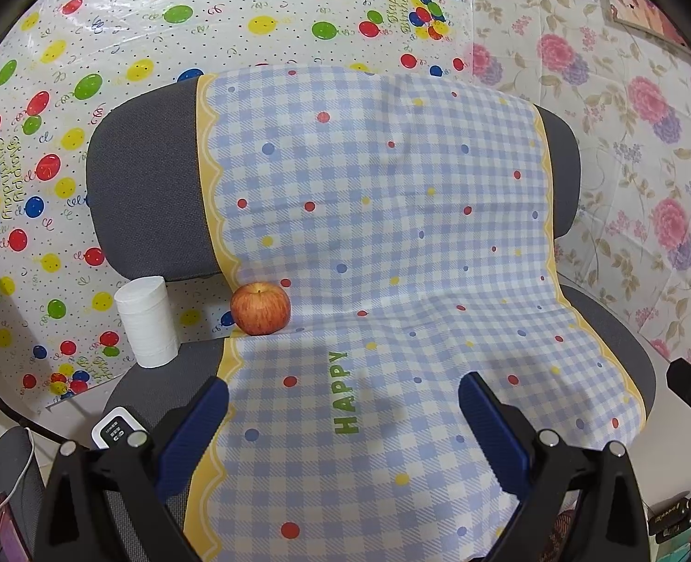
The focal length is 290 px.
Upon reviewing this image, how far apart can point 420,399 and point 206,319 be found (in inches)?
18.75

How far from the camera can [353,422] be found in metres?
0.252

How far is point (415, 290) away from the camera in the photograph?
44.6 cm

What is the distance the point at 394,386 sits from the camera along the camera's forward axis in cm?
28.3

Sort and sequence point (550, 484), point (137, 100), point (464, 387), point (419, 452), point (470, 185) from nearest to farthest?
1. point (550, 484)
2. point (464, 387)
3. point (419, 452)
4. point (137, 100)
5. point (470, 185)

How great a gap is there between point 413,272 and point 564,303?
306mm

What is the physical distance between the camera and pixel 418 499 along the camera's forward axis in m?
0.179

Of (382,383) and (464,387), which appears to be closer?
(464,387)

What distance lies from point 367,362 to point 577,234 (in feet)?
2.057

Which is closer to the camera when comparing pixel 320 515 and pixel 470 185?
pixel 320 515

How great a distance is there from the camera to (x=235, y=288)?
39.2 cm

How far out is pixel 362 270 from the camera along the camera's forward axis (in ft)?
1.330

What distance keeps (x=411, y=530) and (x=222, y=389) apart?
19.2 centimetres

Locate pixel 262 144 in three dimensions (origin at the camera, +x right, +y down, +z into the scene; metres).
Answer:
(-0.099, -0.166, 0.306)

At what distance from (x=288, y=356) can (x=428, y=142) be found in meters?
0.348

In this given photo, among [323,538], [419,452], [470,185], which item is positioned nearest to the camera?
[323,538]

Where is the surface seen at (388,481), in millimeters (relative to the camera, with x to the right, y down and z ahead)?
(37, 169, 197)

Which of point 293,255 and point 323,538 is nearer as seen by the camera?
point 323,538

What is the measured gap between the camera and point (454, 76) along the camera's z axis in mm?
581

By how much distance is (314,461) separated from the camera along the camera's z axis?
0.219 metres

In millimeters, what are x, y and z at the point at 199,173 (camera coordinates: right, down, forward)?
(-176, -134, 297)

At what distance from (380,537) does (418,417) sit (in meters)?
0.123

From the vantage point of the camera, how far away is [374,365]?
0.310 metres
